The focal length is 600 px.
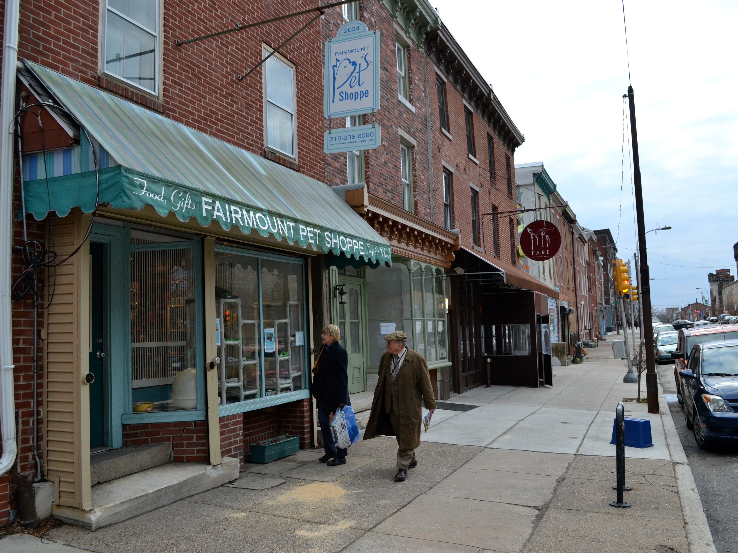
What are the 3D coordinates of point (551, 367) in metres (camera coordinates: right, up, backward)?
(5.94, -2.96, -19.42)

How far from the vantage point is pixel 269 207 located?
6965mm

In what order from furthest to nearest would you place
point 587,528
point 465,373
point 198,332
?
1. point 465,373
2. point 198,332
3. point 587,528

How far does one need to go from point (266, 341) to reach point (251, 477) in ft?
6.00

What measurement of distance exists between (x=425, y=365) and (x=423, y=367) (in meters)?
0.19

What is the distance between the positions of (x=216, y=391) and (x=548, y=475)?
13.9 feet

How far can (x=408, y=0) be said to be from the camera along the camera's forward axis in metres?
14.7

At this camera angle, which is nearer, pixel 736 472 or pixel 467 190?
pixel 736 472

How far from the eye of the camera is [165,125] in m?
6.76

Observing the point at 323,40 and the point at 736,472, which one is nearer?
the point at 736,472

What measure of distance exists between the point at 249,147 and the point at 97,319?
129 inches

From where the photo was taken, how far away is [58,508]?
544 cm

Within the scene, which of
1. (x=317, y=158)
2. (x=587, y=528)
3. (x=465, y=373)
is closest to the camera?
(x=587, y=528)

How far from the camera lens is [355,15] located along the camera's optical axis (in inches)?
502

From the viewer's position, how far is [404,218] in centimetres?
1201

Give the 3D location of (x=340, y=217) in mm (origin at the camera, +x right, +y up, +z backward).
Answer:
(-424, 899, -9115)

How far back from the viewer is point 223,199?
5.96m

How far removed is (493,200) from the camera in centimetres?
2132

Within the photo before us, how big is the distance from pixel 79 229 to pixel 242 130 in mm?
3502

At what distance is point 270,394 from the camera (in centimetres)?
824

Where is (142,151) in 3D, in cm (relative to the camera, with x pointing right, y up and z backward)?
(-210, 116, -563)

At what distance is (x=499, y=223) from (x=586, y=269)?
38548 mm
